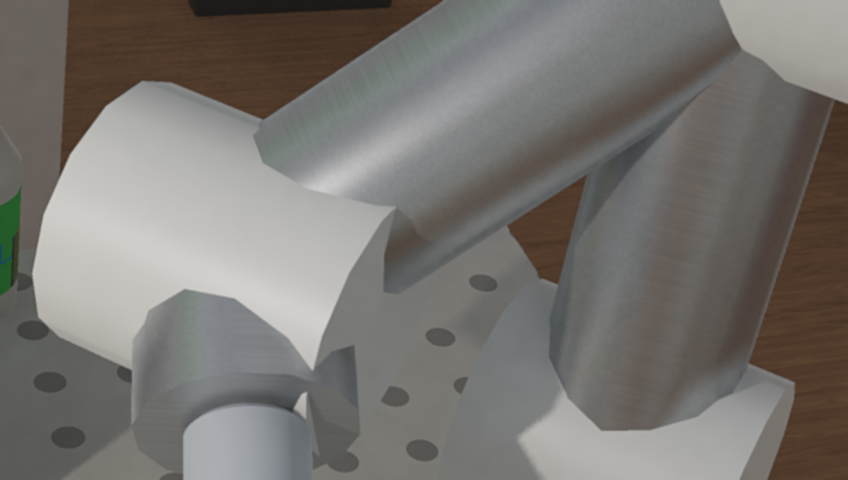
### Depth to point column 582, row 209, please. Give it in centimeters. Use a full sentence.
Point column 582, row 209 lies at roughly 76.5 cm from the camera.

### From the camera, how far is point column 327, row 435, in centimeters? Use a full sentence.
Along the camera's viewing axis, point column 327, row 435 is 70.6 cm out.

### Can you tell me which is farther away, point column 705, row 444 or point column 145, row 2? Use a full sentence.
Of point column 705, row 444 and point column 145, row 2, the one with the larger depth is point column 145, row 2.

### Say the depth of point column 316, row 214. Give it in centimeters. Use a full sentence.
Relative to the camera, point column 316, row 214 sits at a depth of 68.6 cm.

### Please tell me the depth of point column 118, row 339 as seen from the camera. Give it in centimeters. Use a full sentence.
Point column 118, row 339 appears at a camera distance of 71.4 cm.

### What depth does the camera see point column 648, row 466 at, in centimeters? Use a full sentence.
From the lens, point column 648, row 466 is about 76.6 cm away.

